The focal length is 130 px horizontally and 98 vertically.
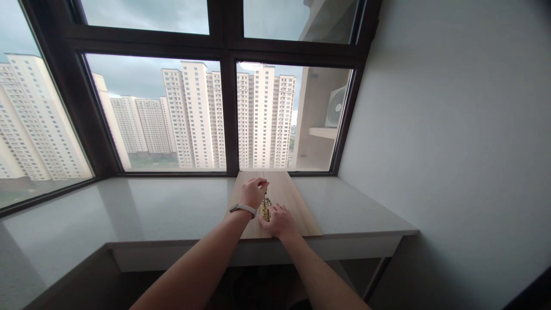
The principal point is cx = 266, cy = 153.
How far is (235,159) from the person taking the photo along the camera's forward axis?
87.8 centimetres

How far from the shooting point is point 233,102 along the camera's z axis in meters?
0.755

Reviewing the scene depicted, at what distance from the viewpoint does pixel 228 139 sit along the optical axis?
0.835 metres

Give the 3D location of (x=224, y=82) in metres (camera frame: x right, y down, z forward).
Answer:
(-0.225, -0.504, 0.720)

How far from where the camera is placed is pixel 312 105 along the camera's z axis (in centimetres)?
162.1

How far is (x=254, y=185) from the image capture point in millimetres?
421

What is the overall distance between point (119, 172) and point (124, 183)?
134mm

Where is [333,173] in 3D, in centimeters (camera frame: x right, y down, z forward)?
(49.8, 20.6, 100.3)

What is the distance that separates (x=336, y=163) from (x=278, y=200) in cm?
59.6

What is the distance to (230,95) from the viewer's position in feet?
2.438

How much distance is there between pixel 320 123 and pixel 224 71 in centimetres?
135.9

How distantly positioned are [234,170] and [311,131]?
131.2 cm

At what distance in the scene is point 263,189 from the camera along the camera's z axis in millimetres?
445

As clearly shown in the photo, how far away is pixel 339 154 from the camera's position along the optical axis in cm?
94.2

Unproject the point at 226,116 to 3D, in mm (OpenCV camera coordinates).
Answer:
(-230, -281, 783)

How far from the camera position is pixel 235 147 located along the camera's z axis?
858 millimetres
